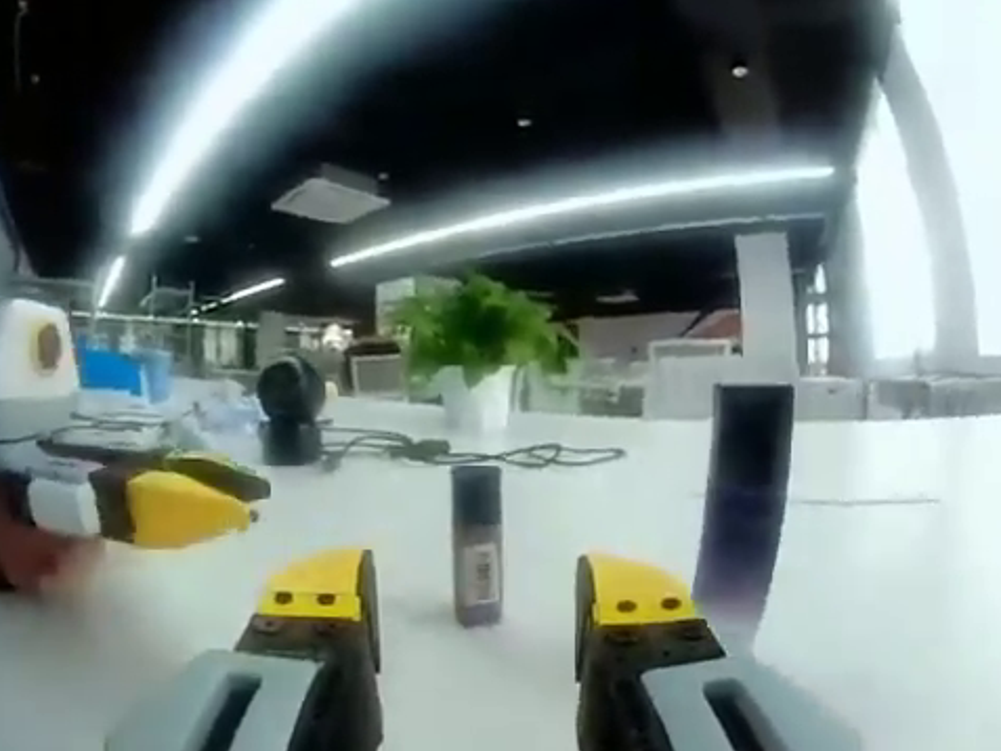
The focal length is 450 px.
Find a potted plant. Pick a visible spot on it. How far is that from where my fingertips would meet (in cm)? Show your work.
Where the fingertips would meet: at (529, 525), depth ≈ 12.8 cm
Potted plant: at (475, 330), depth ≈ 82.7 cm
Ahead = object depth − fingertip depth = 82.7 − 12.8 = 69.9 cm
Right of the fingertips ≈ -4.4 cm
Down from the fingertips ≈ -7.9 cm
Distance = √(ahead² + right² + down²) = √(69.9² + (-4.4)² + (-7.9)²) = 70.5 cm
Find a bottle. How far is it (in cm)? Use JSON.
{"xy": [479, 546], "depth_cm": 19.0}
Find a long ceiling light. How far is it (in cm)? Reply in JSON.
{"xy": [296, 15], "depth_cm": 175.6}
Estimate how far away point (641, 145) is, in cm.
308.5
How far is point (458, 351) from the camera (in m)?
0.83
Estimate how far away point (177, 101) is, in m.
2.19
